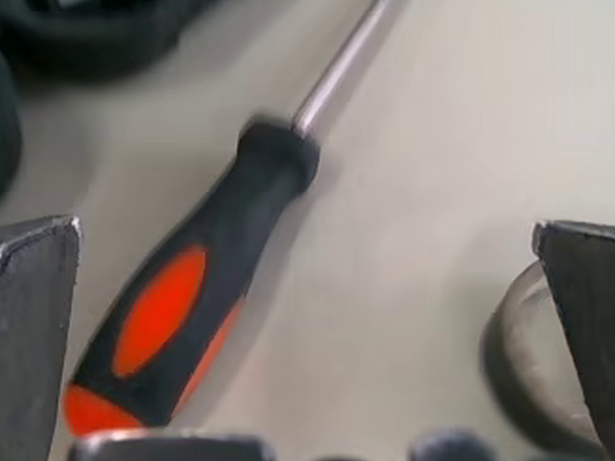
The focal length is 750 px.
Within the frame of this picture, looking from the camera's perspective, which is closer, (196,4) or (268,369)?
(268,369)

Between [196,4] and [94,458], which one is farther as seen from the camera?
[196,4]

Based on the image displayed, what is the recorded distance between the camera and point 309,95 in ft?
0.630

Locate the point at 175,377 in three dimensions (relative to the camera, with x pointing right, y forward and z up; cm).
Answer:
(-2.7, 15.2, -3.0)

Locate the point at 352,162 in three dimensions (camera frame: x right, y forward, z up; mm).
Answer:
(11, 185, 17)

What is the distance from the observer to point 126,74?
0.196 m

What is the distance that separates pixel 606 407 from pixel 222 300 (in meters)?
0.090

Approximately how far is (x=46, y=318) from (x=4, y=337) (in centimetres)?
1.5

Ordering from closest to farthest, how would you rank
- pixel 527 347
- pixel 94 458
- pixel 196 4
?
pixel 94 458, pixel 527 347, pixel 196 4

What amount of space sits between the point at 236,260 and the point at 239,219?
0.033 ft

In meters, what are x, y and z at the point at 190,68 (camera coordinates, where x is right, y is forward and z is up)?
(-0.032, 0.200, 0.044)

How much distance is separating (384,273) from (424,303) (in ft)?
0.037

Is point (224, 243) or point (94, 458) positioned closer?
point (94, 458)

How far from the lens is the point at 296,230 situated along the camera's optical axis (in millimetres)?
177

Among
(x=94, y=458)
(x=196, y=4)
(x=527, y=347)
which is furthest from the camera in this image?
(x=196, y=4)

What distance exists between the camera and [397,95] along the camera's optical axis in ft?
0.639

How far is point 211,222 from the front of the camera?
16.8 centimetres

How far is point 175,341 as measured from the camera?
0.509 feet

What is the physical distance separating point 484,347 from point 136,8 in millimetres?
127

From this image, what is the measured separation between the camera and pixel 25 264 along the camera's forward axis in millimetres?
77

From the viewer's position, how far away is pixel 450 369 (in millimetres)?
163

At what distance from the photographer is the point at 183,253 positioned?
164 mm

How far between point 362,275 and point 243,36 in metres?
0.078
